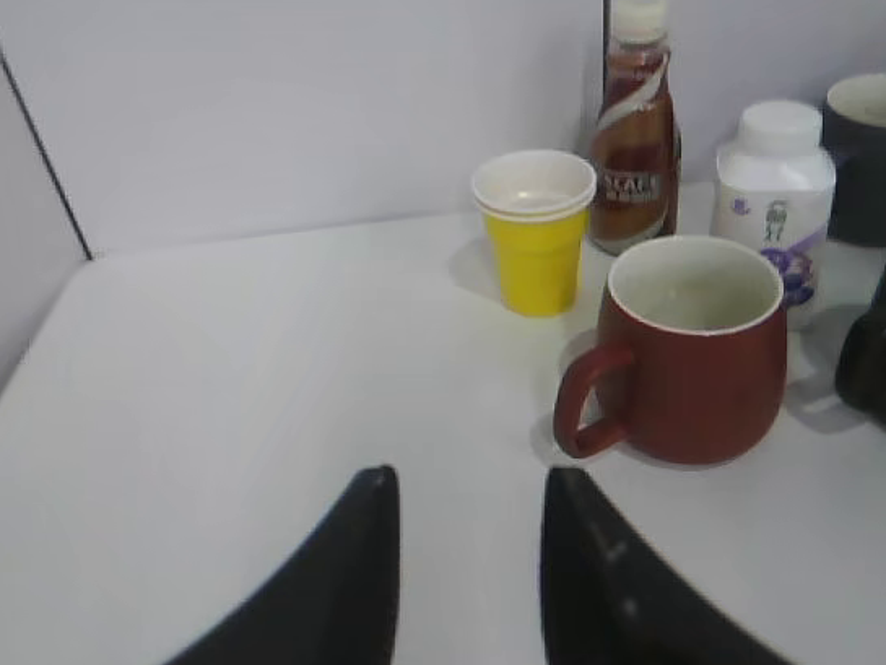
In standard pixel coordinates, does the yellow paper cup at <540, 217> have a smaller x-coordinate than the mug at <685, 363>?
Yes.
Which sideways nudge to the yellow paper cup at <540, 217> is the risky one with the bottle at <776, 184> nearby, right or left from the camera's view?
Right.
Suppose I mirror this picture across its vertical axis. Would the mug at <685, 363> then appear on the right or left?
Left.
